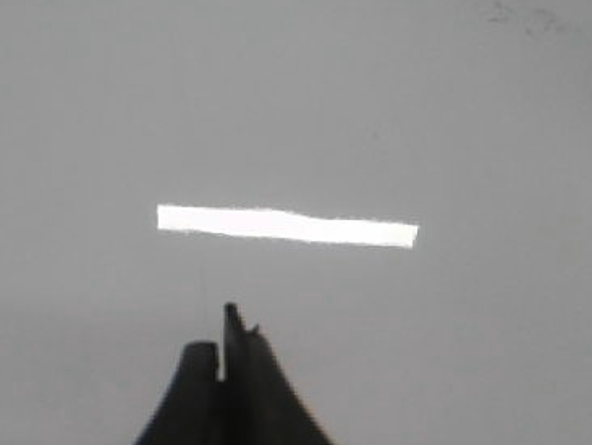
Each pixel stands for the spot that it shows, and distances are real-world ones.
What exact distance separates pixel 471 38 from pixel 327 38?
0.06 meters

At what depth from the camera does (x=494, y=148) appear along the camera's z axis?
0.35 m

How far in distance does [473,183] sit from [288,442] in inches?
11.04

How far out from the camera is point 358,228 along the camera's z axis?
0.35 m

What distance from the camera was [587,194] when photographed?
1.170 ft

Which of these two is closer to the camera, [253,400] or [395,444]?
[253,400]

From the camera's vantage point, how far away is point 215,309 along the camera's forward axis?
33.9cm

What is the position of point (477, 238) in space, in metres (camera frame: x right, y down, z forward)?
(0.077, 0.007, 0.351)

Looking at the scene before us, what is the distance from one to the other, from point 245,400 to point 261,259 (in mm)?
248

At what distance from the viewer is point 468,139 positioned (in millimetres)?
353

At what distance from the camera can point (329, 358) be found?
342 millimetres

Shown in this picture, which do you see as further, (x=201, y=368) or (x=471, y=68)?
(x=471, y=68)

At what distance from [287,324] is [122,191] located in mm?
91

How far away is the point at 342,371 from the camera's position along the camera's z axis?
1.122 ft

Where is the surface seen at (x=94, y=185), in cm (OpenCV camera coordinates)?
(-8.7, -1.6, 33.7)

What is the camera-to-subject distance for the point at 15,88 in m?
0.34

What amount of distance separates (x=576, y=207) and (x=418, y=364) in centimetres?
9.5

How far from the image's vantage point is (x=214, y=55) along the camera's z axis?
0.34 metres

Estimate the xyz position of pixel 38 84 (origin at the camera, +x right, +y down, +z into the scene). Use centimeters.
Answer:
(-11.2, -6.0, 33.7)

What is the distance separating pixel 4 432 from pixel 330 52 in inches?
8.41

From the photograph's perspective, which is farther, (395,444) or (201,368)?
(395,444)
